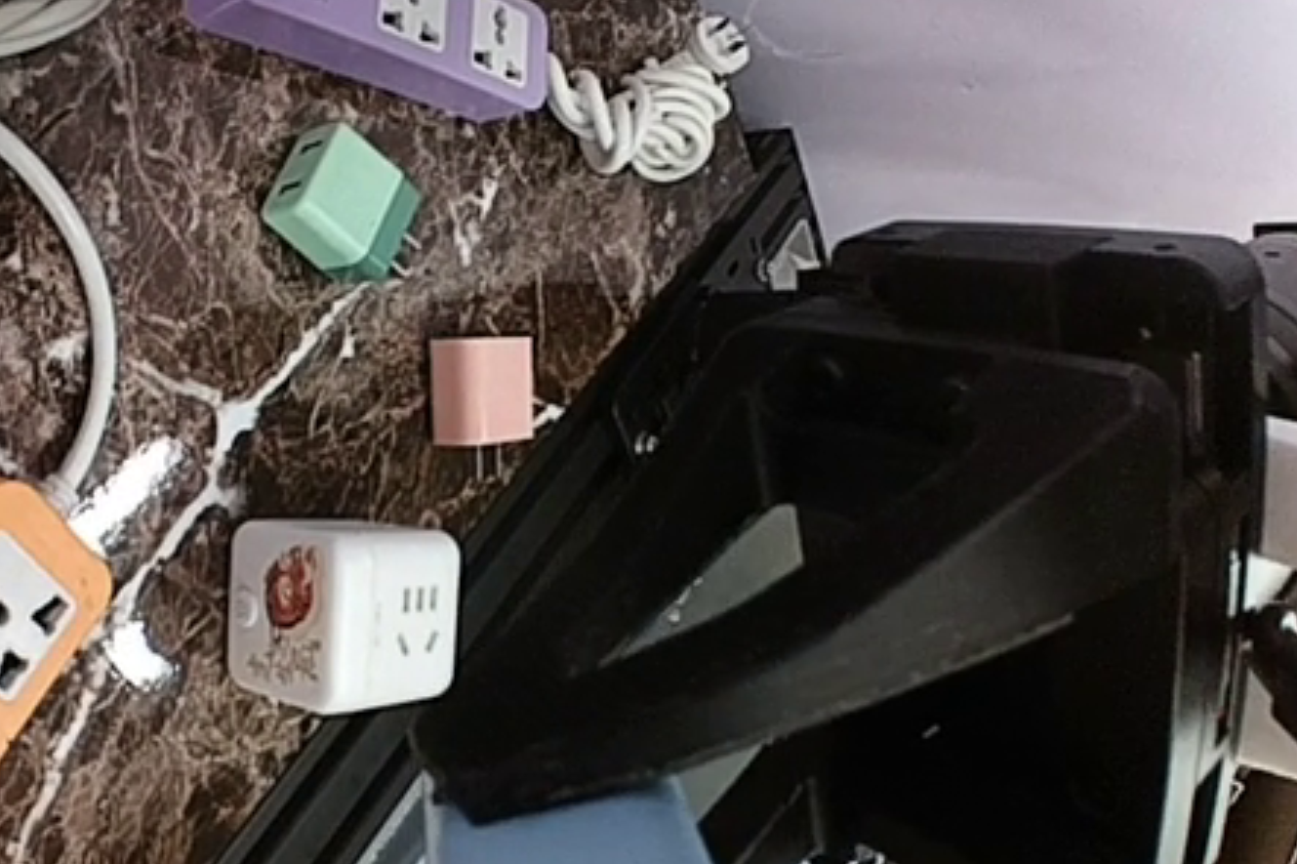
Which half of the photo, left or right, would you crop off to keep the white cube-shaped socket block @ 346,607?
Answer: right
If I flick the white cube-shaped socket block @ 346,607 sideways toward whichever left-or-right border of the image is farthest, does it go right or left?
Answer: right
